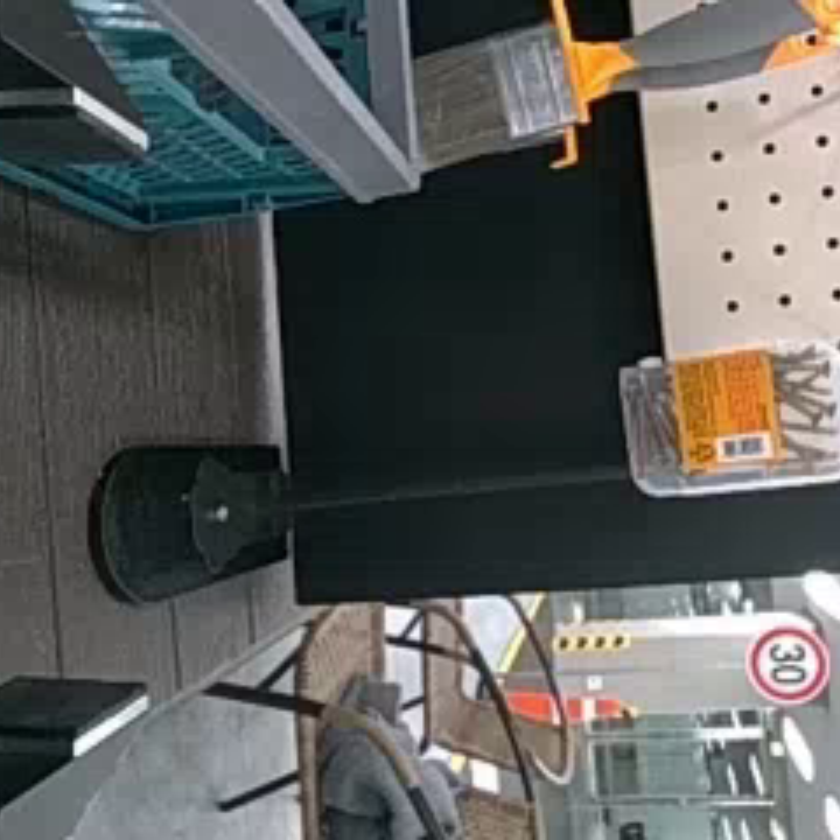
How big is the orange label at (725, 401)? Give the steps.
Actual span ≈ 5.1 cm
Opposite edges: (720, 357), (734, 468)
Span in pixels = √((734 − 720)² + (468 − 357)²) = 112 px
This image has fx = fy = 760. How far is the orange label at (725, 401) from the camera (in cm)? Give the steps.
Depth = focal length × actual span ÷ span in pixels = 760 × 5.1 ÷ 112 = 34.6 cm
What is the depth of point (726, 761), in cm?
434.5
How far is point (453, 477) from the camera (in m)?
0.515
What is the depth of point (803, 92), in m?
0.443
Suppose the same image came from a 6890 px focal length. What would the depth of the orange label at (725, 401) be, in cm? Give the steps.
Depth = focal length × actual span ÷ span in pixels = 6890 × 5.1 ÷ 112 = 313.7 cm
